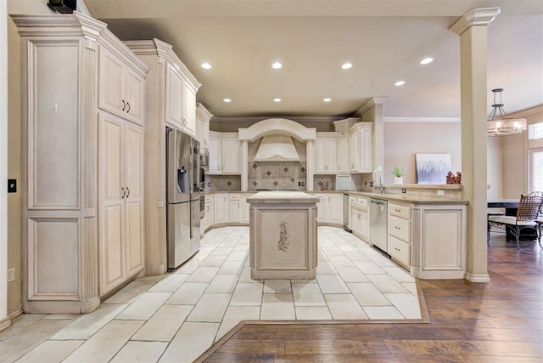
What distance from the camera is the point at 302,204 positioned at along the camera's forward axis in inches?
110

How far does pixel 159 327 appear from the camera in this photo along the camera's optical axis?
1883 millimetres

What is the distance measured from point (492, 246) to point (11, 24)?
664 cm

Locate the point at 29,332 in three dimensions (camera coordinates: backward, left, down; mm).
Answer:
(-1819, 1745, 1088)

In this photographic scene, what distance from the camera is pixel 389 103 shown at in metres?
5.86

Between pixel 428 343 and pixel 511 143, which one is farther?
pixel 511 143

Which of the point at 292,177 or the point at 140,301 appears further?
the point at 292,177

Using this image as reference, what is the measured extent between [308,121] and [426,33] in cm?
396

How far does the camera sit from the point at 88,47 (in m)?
2.10

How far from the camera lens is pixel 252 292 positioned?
2.49 m

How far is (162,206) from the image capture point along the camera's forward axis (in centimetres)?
296

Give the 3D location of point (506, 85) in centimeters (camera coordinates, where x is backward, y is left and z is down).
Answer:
(-483, -451, -183)

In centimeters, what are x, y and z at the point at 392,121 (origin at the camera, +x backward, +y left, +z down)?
(-730, -350, -172)

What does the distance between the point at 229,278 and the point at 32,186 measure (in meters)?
1.99

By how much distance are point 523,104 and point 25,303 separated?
30.5 ft

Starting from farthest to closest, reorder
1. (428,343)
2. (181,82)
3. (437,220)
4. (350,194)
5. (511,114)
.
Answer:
(511,114) > (350,194) > (181,82) > (437,220) > (428,343)

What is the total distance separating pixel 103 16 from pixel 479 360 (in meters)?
4.41

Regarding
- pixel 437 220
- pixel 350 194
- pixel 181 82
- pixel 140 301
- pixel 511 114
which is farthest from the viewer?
pixel 511 114

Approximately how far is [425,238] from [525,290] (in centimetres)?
98

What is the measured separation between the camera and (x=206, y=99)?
555cm

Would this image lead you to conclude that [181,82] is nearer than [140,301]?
No

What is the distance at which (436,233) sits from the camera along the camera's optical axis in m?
2.86

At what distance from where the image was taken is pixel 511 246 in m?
4.29
